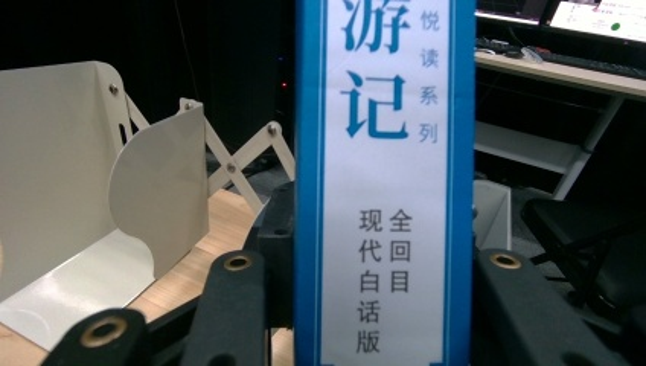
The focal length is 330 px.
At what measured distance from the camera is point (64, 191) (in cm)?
28.6

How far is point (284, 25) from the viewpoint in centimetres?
133.9

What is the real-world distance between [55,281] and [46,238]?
3.8cm

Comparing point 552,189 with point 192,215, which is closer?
point 192,215

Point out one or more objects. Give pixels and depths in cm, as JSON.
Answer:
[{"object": "book", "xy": [386, 183], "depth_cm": 6.0}]

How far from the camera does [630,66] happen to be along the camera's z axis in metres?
1.361

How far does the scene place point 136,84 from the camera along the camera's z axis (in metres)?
1.256

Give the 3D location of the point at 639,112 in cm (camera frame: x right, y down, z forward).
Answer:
(135.8, -30.3, 141.3)

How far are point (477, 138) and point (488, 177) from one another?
362 mm

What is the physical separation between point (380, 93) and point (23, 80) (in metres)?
0.290

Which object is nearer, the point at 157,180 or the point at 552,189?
the point at 157,180

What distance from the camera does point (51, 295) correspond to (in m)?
0.274

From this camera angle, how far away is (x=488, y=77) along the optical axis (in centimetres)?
163.4

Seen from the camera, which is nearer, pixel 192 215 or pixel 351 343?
pixel 351 343

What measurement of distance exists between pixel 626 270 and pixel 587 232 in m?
0.121

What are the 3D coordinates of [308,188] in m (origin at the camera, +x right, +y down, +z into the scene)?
(-0.003, 0.001, 0.061)

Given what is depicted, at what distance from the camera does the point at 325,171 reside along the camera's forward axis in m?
0.060

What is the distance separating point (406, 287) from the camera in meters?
0.063
